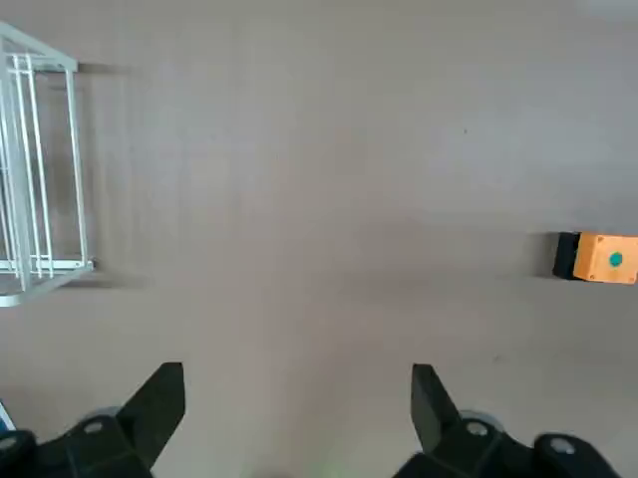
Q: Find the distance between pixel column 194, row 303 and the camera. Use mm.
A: 632
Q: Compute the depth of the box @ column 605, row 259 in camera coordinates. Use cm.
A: 57.5
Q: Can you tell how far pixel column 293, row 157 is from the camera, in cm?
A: 60.3
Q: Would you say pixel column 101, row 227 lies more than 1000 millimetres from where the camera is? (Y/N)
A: N
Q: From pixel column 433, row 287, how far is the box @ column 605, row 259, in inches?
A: 10.0
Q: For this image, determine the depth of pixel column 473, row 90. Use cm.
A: 60.1
